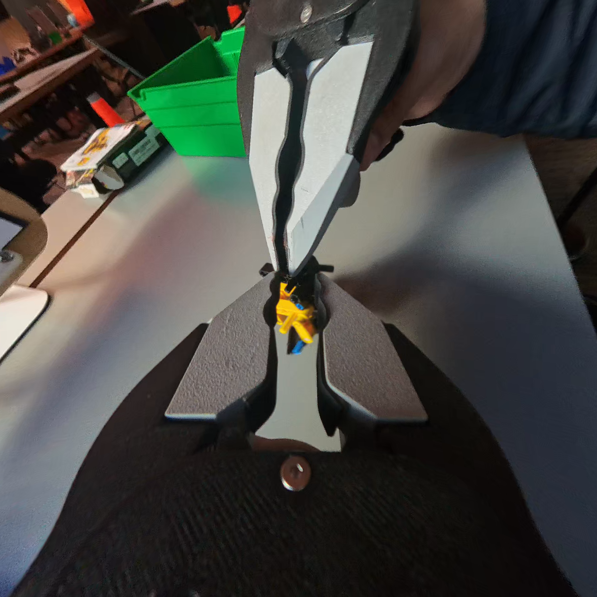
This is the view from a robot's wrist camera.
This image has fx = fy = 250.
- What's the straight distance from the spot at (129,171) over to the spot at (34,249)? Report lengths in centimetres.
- 24cm.
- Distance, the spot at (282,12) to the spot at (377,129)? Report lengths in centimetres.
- 7cm.
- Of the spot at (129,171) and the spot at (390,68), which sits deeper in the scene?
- The spot at (129,171).
